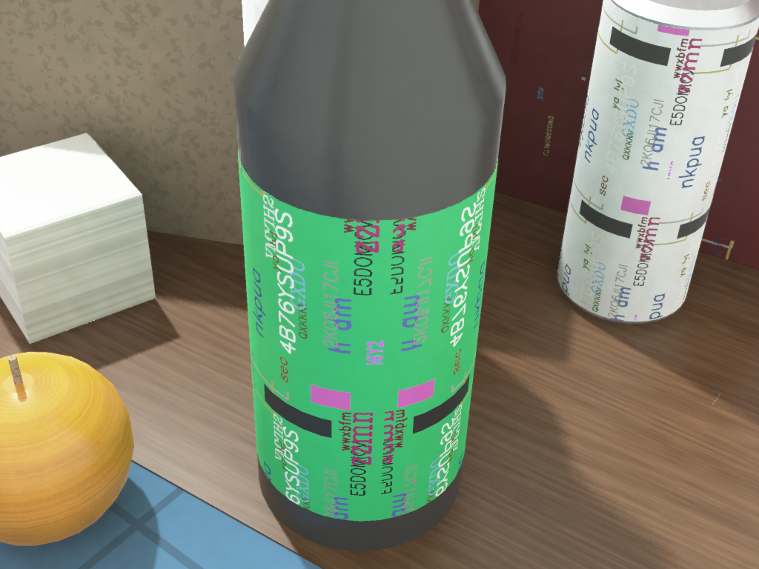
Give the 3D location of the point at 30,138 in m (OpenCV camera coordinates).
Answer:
(-0.147, -0.062, 0.451)

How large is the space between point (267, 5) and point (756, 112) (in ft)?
0.783

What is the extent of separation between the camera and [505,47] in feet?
1.493

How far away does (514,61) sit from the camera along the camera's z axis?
457mm

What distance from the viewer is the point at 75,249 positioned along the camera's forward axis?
1.299 ft

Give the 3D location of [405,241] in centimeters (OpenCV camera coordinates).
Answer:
(0.6, -1.1, 26.3)

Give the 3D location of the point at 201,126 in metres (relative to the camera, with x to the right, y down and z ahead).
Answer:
(-0.071, -0.064, 0.429)

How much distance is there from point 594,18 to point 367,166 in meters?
0.217

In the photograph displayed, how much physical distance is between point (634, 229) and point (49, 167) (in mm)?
223

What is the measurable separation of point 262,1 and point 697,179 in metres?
0.168

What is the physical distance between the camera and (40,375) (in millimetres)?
318

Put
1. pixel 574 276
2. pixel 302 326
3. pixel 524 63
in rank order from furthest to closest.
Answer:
pixel 524 63, pixel 574 276, pixel 302 326

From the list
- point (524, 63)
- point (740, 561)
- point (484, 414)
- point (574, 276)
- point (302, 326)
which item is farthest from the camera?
point (524, 63)

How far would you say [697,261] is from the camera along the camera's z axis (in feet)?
1.517

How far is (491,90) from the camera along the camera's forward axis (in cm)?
25.9

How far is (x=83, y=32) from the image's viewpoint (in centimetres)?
41.4

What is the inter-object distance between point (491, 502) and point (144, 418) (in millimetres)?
126

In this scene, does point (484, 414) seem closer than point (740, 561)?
No

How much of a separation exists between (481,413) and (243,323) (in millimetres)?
102

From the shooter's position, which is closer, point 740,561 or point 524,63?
point 740,561

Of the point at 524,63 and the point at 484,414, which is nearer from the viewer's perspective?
the point at 484,414

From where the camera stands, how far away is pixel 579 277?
422 mm

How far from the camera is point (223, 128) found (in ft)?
1.403
